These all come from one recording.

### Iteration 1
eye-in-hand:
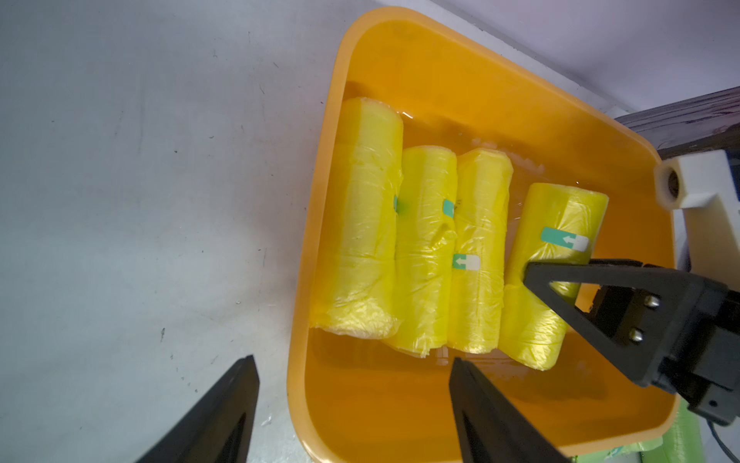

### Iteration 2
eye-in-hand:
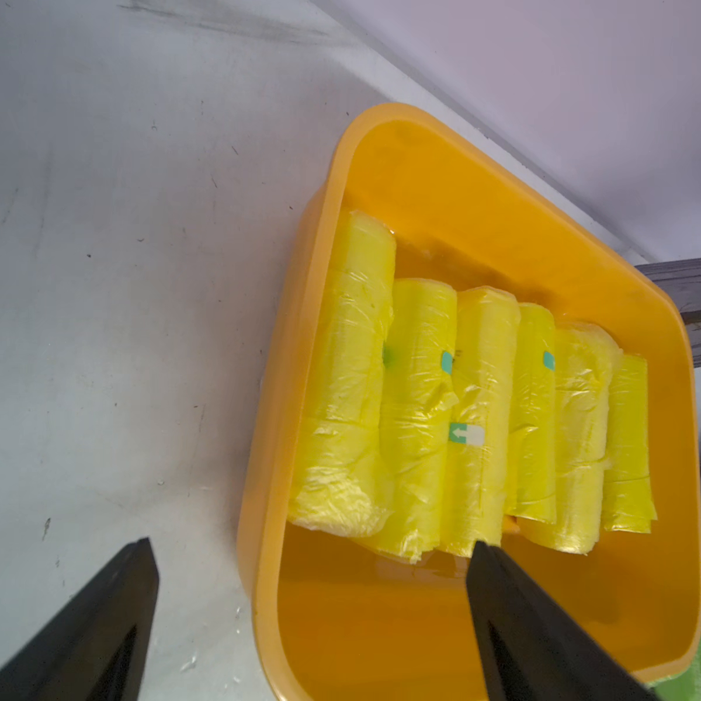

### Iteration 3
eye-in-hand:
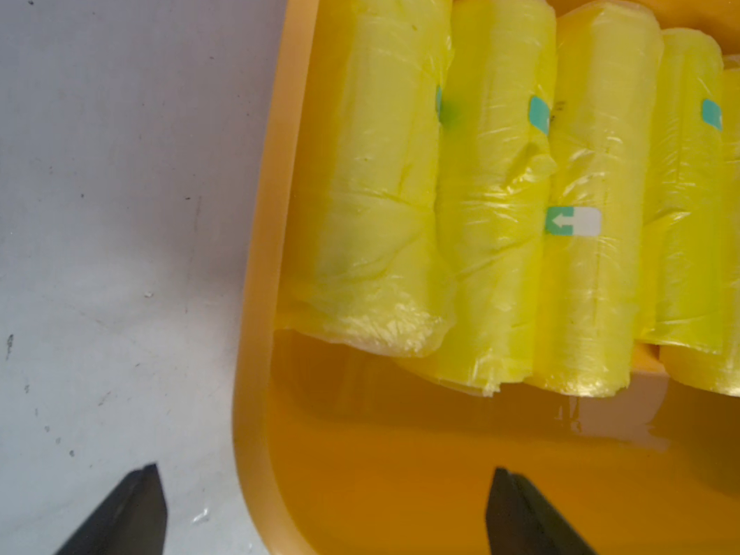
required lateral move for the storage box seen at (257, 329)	left
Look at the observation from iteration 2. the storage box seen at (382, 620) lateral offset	right 2.7 centimeters
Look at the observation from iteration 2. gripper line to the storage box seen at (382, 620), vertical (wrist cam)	down 12.2 centimeters
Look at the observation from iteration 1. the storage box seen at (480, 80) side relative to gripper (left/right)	right
